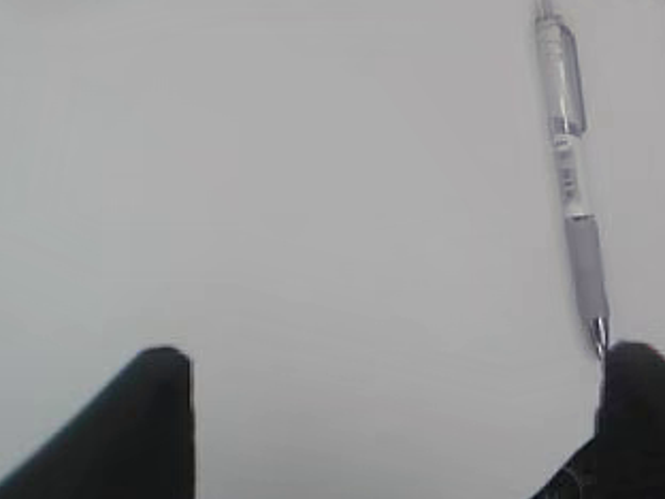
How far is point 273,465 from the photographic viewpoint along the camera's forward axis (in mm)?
391

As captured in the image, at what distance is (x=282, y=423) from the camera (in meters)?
0.393

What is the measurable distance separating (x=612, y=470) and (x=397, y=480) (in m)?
0.289

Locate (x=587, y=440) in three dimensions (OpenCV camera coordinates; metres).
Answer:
(0.097, 0.072, 0.405)

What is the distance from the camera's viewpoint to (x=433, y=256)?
0.406 metres

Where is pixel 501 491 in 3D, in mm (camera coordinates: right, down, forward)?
(63, 89, 400)

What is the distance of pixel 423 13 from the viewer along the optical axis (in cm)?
41.8

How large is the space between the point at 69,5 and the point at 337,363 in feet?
0.562

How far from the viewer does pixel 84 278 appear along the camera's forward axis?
1.278ft

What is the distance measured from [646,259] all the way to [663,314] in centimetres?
2.2

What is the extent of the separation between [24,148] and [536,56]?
0.204 m

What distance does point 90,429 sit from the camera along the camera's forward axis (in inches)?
3.94

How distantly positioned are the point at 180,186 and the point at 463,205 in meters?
0.110

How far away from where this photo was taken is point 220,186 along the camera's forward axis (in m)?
0.400

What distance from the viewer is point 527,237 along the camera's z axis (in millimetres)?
412

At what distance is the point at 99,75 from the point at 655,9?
0.754 feet

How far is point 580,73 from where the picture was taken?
0.423 meters

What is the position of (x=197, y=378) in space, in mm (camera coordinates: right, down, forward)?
(-49, 46, 391)
